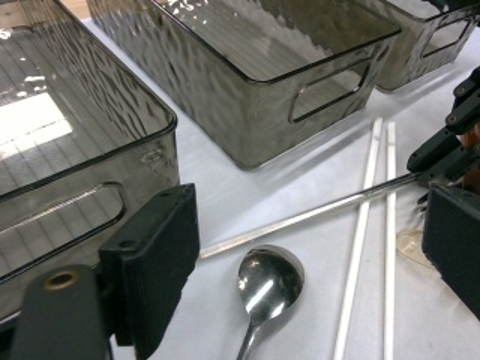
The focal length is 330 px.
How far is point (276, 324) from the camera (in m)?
0.173
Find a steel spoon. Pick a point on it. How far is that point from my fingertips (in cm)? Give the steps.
Where the fingertips would meet: at (313, 201), depth ≈ 11.4 cm
Steel spoon: at (272, 270), depth ≈ 18.2 cm
Forward = object depth - fingertip depth = 18.2 - 11.4 = 6.8 cm
Right of the fingertips ≈ -1.7 cm
Down from the fingertips ≈ 4.3 cm
Straight-line distance = √(forward² + right² + down²) = √(6.8² + (-1.7)² + 4.3²) = 8.2 cm
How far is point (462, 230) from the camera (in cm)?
7.9
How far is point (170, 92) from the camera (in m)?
0.263
